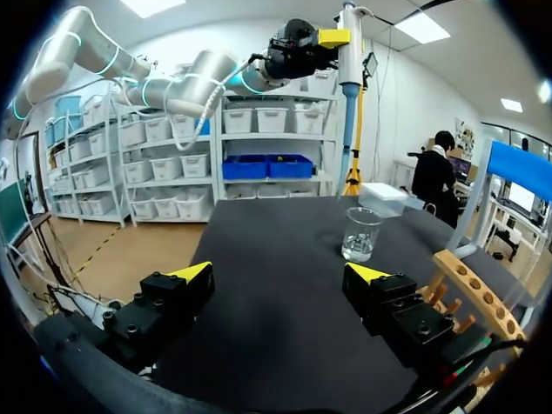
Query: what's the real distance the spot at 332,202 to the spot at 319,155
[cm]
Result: 181 centimetres
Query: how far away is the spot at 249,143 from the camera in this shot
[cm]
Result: 211 centimetres
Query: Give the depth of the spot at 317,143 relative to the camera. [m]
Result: 2.17 metres
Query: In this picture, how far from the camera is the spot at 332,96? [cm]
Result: 147 centimetres
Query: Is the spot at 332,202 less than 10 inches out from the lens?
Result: No
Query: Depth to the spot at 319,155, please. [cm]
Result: 222 centimetres
